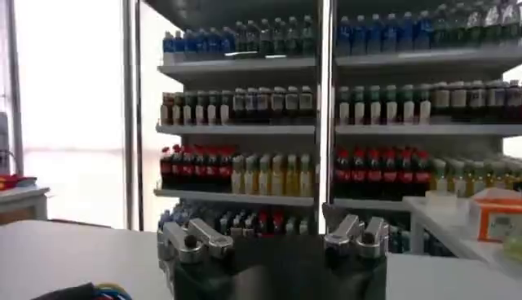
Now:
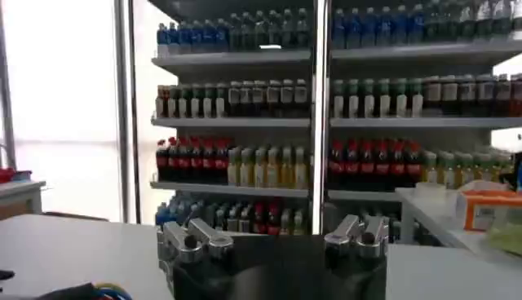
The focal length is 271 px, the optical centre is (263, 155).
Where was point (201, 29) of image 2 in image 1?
[206, 37]
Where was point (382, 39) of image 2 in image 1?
[389, 45]
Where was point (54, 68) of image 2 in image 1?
[63, 77]
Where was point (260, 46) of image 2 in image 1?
[265, 54]
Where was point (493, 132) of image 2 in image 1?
[504, 139]
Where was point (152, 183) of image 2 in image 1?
[156, 191]
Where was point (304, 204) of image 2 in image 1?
[310, 212]
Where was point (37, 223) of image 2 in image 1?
[39, 229]
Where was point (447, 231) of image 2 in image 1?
[459, 241]
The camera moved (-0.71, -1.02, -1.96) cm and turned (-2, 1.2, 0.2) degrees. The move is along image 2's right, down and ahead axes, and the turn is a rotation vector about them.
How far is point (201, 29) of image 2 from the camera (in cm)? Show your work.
Match in image 1: (206, 37)
Lens distortion: small
Without the rotation = (206, 37) rotated by (2, -1.2, -0.2) degrees = (199, 25)
Parallax in y = 25 - 29 = -4 px, too small to triangulate
Estimated depth ~ 150.3 cm
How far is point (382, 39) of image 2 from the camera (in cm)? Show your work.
Match in image 1: (389, 45)
Lens distortion: small
Without the rotation = (389, 45) rotated by (2, -1.2, -0.2) degrees = (384, 34)
Parallax in y = 34 - 39 = -5 px, too small to triangulate
Estimated depth ~ 132.9 cm
